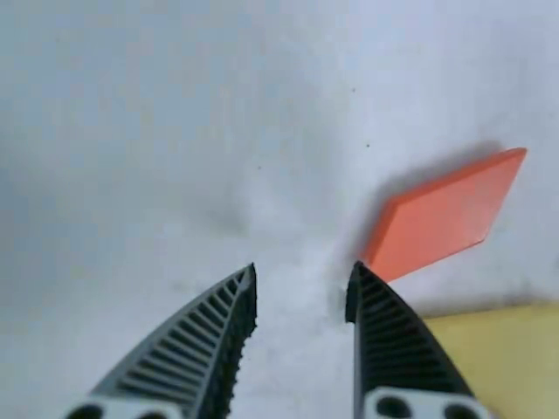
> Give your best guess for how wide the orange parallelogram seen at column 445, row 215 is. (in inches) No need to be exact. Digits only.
1
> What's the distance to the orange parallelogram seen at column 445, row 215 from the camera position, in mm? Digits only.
134
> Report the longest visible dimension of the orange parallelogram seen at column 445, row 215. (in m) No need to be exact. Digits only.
0.05
